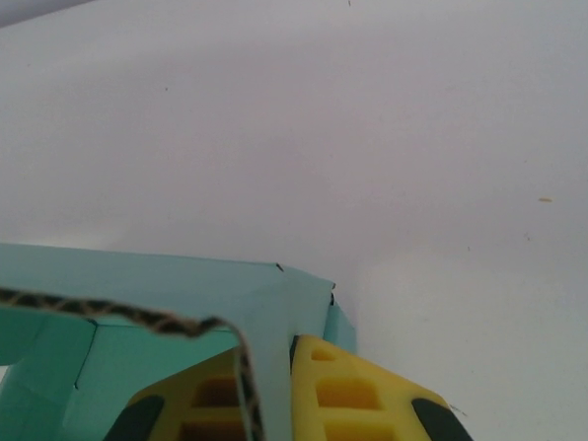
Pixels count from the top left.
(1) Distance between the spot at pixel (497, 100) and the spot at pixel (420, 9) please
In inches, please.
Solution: 3.2 in
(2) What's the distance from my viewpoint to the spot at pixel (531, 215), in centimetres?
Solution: 19.3 cm
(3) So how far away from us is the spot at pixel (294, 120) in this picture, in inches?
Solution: 9.3 in
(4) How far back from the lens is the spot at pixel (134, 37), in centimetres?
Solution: 29.0 cm
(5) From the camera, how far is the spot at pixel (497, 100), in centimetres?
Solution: 21.5 cm
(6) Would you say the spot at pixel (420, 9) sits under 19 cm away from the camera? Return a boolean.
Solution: false
